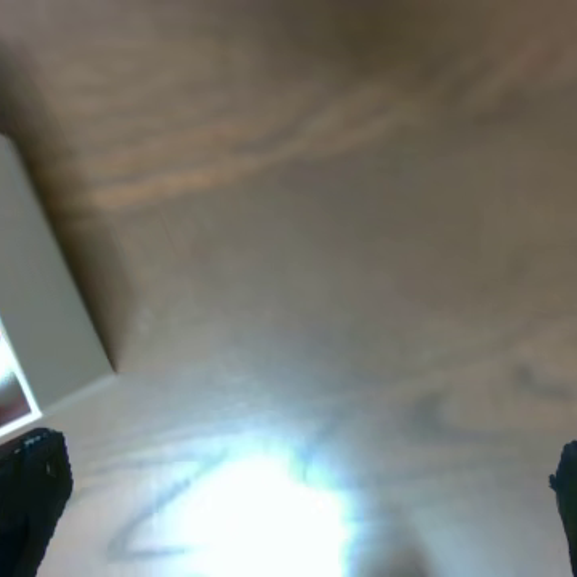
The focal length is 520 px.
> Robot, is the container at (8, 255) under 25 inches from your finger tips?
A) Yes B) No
A
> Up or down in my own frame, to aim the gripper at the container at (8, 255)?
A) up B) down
B
